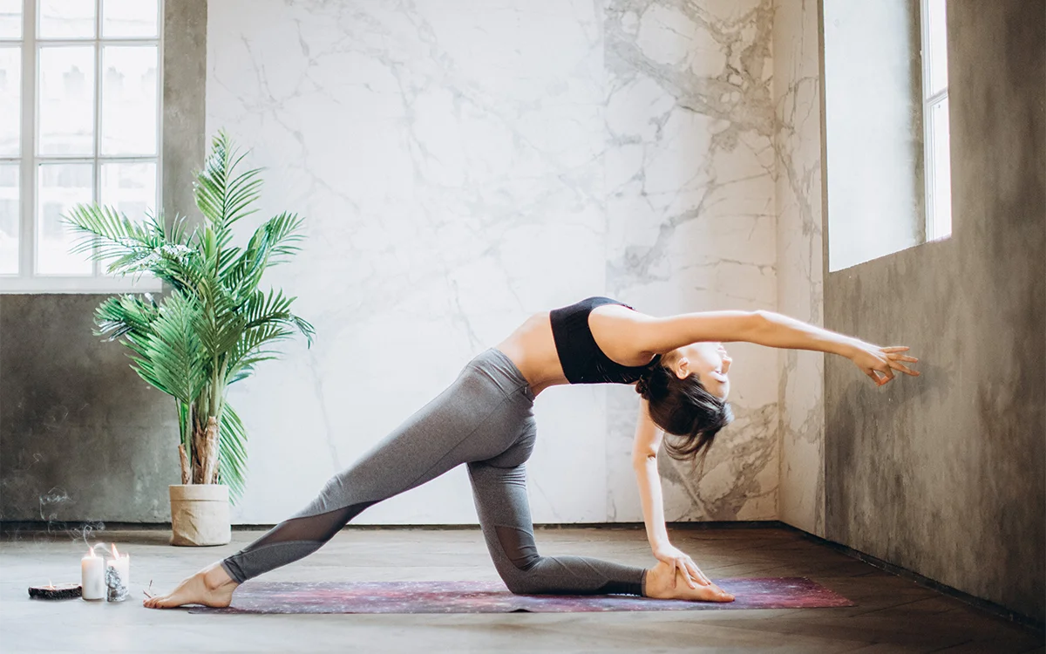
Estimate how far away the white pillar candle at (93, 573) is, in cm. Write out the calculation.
Edge pixels: (92, 547), (93, 600)
Real span ≈ 13.7 cm
Span in the image = √((93 − 92)² + (600 − 547)²) = 53 px
Focal length ≈ 970 px
Depth = focal length × real span / span in the image = 970 × 13.7 / 53 = 250.7 cm
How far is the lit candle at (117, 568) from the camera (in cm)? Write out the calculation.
Edge pixels: (112, 542), (111, 601)
Real span ≈ 15.1 cm
Span in the image = √((112 − 111)² + (601 − 542)²) = 59 px
Depth = focal length × real span / span in the image = 970 × 15.1 / 59 = 248.3 cm
